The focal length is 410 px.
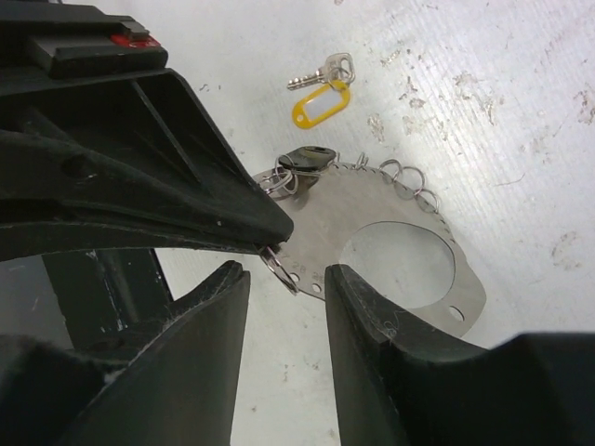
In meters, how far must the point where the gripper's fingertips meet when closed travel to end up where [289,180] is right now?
0.064

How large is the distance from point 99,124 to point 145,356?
103mm

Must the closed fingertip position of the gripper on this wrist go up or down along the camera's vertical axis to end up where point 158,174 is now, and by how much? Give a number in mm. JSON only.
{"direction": "up", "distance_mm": 35}

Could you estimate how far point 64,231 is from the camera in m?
0.124

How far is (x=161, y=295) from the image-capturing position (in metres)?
0.372

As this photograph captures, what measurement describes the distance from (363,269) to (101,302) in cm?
26.1

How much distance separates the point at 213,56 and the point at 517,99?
23.8cm

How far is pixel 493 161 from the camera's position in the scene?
274 mm

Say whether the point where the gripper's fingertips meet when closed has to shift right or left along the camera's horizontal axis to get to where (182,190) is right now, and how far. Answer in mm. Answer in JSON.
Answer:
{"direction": "left", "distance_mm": 34}

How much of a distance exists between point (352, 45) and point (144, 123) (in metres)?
0.210

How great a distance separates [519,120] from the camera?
268mm

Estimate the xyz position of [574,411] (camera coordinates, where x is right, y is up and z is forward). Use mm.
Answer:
(21, -14, 30)

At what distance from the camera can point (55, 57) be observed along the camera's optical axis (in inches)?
4.50

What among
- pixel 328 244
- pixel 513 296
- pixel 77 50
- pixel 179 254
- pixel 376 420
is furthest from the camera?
pixel 179 254

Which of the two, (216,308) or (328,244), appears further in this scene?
(328,244)

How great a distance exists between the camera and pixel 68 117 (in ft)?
0.411

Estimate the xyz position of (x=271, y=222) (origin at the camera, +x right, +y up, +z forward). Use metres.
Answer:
(-0.010, 0.000, 0.152)

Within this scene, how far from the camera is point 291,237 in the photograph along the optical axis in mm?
175

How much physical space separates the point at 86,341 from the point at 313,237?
12.96 inches

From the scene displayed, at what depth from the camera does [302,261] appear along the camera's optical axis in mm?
172

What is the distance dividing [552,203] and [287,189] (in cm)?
18.4

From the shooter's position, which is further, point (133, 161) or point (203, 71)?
point (203, 71)

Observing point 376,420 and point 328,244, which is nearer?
point 376,420

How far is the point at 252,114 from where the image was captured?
33.3 centimetres

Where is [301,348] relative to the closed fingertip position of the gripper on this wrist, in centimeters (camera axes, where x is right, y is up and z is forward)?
(0.8, -8.4, 17.9)

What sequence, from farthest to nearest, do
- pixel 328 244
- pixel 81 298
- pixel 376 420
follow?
pixel 81 298 → pixel 328 244 → pixel 376 420

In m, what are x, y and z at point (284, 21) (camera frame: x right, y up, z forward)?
(-0.011, 0.160, 0.319)
